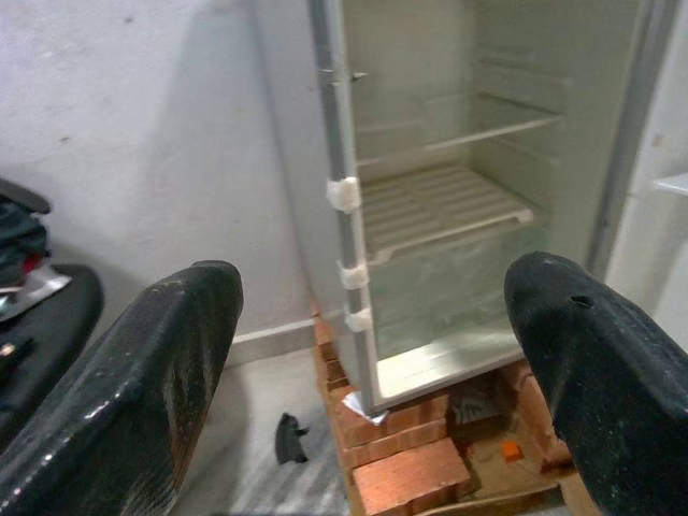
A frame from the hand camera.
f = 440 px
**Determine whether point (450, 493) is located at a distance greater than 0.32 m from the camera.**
Yes

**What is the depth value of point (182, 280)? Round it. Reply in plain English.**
Estimated at 0.08 m.

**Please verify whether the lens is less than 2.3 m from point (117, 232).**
Yes

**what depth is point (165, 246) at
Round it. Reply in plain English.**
I'd estimate 0.98 m.

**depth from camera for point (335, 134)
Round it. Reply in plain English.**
About 0.49 m from the camera.

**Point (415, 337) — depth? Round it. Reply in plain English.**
I'd estimate 0.81 m.

